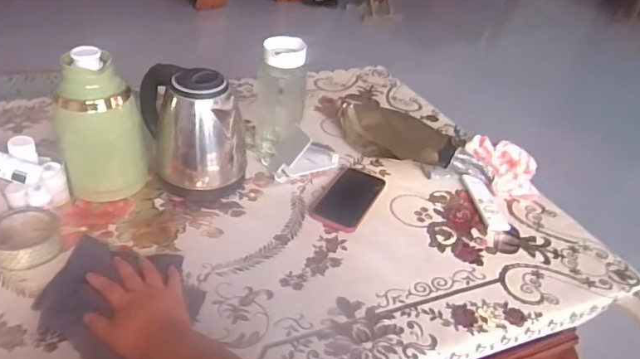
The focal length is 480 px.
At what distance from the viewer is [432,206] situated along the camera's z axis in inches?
34.54

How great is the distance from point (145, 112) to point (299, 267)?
39.5 centimetres

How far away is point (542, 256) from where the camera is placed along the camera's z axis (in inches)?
32.34

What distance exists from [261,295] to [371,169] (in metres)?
0.39

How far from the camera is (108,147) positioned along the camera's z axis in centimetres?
72.1

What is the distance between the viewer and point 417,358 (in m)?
0.62

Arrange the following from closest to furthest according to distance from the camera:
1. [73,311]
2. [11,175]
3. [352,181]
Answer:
[73,311], [11,175], [352,181]

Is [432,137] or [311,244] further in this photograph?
[432,137]

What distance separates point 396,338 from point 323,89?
2.353 feet

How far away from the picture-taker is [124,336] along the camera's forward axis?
525 mm

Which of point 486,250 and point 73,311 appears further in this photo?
point 486,250

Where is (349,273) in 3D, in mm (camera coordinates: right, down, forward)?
(42, 138, 715)

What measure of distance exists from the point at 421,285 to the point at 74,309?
477 millimetres

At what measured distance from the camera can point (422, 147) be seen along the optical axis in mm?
893

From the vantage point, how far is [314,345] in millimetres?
602

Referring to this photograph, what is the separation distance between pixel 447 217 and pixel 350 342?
1.114 ft

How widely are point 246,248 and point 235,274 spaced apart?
0.06m

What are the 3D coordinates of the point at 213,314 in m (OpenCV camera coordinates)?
(-0.139, 0.176, 0.613)

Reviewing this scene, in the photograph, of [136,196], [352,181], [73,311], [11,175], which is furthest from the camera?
[352,181]

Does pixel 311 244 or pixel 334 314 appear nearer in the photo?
pixel 334 314

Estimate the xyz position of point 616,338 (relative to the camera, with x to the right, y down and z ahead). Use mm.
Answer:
(603, 329, 1053)

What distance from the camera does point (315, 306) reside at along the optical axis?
0.66 metres

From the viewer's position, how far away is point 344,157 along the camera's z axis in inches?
38.26
